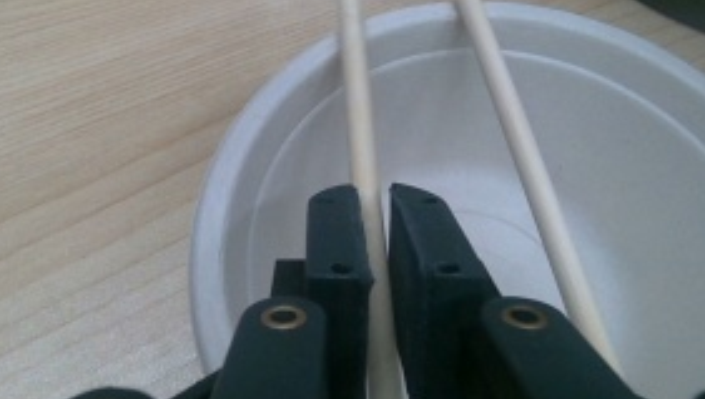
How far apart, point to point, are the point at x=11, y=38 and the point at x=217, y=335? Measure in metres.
About 0.147m

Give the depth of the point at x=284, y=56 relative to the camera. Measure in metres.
About 0.185m

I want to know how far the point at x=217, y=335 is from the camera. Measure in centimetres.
About 9.5cm

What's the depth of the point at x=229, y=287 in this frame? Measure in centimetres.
About 10.1cm

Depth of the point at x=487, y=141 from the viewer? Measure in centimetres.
About 15.8cm

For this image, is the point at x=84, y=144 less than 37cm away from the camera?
Yes

